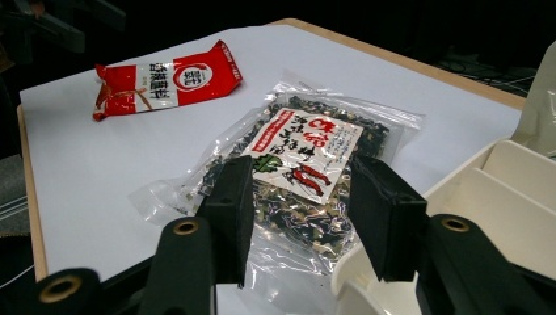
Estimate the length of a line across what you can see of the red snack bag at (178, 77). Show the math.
Physical size ≈ 20.4 cm
Edge pixels: (99, 93), (237, 66)
Size in the image = sqrt((237 - 99)^2 + (93 - 66)^2) = 141 px
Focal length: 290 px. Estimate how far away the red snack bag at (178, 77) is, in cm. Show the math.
Depth = focal length * physical size / size in the image = 290 * 20.4 / 141 = 42.0 cm
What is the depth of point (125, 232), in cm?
25.2
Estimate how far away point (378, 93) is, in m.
0.397
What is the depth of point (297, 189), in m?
0.248
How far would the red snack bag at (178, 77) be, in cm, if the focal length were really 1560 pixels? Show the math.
Depth = focal length * physical size / size in the image = 1560 * 20.4 / 141 = 225.7 cm
